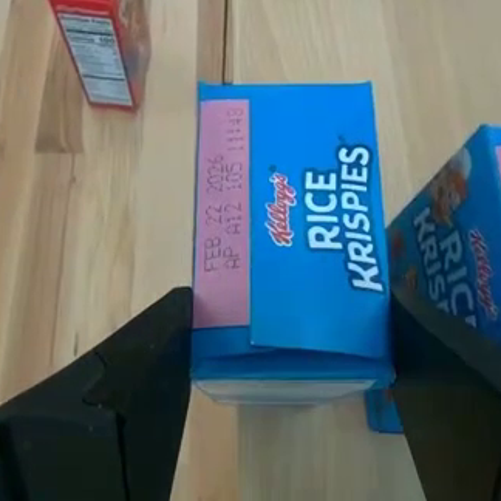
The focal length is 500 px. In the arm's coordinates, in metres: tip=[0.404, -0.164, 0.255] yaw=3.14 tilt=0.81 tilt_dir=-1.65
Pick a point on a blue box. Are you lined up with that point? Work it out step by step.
Blue box: pixel (288, 231)
Where the gripper would land, going straight down: (285, 311)
Error right in the picture ≈ 0.000 m
Error up in the picture ≈ 0.014 m
Picture right, in the arm's axes = (cos(yaw), sin(yaw)) = (cos(3.14), sin(3.14)) = (-1.000, 0.002)
Picture up, in the arm's axes = (-sin(yaw), cos(yaw)) = (-0.002, -1.000)
Move = error right * picture right + error up * picture up = 0.000 * (-1.000, 0.002) + 0.014 * (-0.002, -1.000) = (0.000, -0.014) m
Goal = tip + move = (0.404, -0.164) + (0.000, -0.014) = (0.404, -0.178) m
Distance to move = sqrt(0.000^2 + (-0.014)^2) = 0.014 m
Lined up (within 0.02 m)? 0.014 < 0.02, so yes
